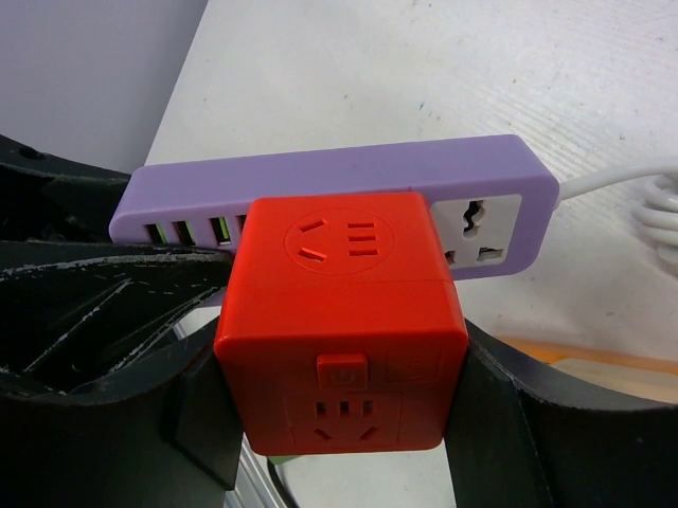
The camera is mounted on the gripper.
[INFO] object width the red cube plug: 6 centimeters
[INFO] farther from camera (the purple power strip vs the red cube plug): the purple power strip
